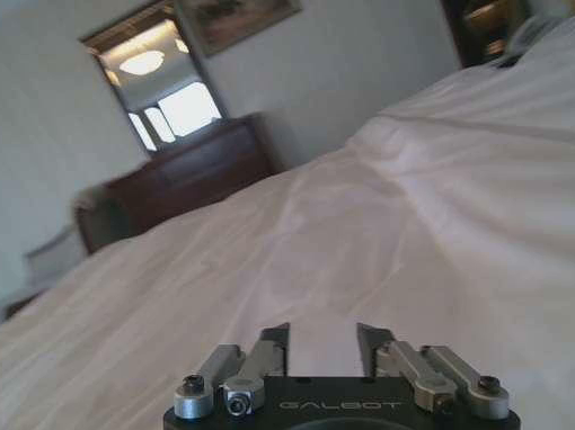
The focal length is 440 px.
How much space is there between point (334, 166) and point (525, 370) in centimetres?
90.1

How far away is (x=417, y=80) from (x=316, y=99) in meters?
0.78

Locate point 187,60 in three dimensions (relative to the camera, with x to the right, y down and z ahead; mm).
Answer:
(-746, -1159, 3396)

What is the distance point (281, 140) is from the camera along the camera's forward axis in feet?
11.60

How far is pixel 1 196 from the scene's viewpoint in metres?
3.73

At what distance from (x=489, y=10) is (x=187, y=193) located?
85.43 inches

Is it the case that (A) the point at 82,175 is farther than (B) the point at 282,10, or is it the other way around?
(A) the point at 82,175

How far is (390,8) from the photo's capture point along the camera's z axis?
3250 millimetres

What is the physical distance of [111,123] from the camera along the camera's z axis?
139.58 inches

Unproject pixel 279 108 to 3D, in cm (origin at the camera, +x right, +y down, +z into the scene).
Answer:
(-6.4, -82.0, 347.3)

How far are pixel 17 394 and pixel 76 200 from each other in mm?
2568

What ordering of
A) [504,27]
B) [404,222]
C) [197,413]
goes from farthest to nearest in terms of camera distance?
[504,27] > [404,222] > [197,413]

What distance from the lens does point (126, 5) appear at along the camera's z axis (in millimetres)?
3324

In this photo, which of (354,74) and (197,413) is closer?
(197,413)

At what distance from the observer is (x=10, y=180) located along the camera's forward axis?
12.127 feet

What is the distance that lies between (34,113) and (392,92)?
2791mm

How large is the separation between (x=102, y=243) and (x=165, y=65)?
4.624 ft

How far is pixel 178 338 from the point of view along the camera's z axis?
1.931 feet

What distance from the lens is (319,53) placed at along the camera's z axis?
11.006ft

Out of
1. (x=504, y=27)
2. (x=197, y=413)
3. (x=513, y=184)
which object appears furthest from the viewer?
(x=504, y=27)

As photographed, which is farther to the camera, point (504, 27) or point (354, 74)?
point (354, 74)

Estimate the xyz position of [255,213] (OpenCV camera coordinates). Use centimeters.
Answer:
(-7.9, -0.2, 110.0)

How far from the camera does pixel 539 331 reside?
0.25m
